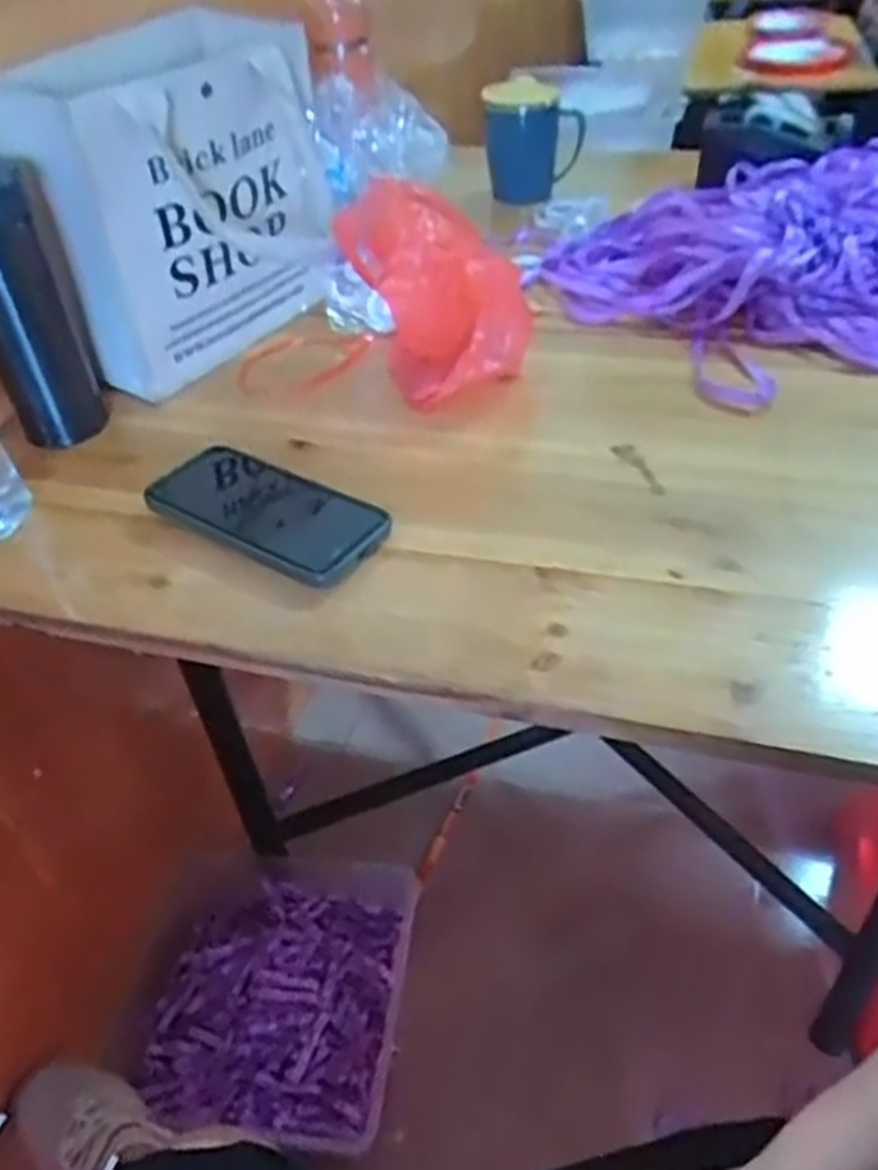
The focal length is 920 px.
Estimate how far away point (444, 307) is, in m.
0.65
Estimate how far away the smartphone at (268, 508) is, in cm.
61.6
